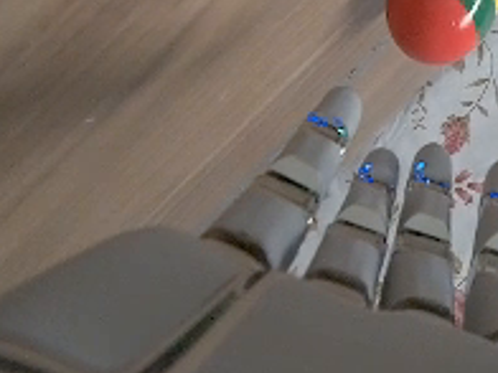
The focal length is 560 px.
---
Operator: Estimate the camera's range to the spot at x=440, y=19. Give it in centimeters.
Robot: About 27 centimetres.
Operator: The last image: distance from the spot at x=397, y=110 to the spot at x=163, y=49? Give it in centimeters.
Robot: About 45 centimetres.
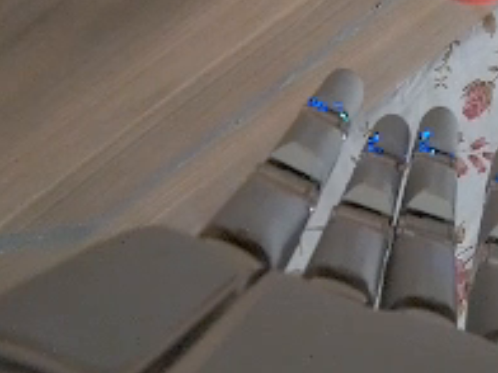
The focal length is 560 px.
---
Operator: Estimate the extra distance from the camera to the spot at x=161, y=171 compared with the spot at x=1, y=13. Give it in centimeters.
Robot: About 21 centimetres.
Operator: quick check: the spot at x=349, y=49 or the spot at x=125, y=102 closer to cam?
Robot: The spot at x=125, y=102.
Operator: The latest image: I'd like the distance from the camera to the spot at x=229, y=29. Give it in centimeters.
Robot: About 28 centimetres.
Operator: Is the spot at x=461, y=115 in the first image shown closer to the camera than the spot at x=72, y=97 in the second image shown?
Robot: No.
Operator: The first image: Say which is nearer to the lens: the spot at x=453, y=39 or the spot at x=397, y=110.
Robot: The spot at x=453, y=39.
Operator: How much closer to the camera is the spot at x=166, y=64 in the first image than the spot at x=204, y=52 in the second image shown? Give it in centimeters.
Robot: 6 centimetres.
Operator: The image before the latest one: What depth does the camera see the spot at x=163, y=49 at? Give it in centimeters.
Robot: About 22 centimetres.
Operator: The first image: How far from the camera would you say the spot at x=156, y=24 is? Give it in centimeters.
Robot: About 20 centimetres.
